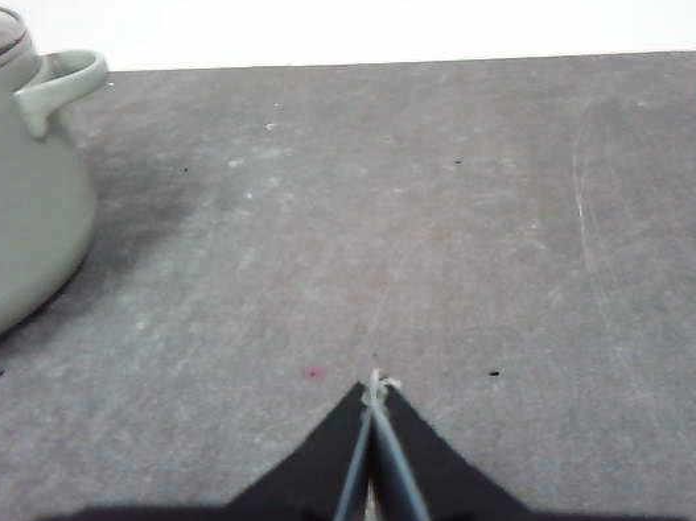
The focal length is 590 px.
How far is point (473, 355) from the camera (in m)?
0.298
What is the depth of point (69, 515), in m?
0.234
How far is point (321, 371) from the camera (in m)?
0.293
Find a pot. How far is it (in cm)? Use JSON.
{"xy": [5, 203], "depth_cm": 28.7}
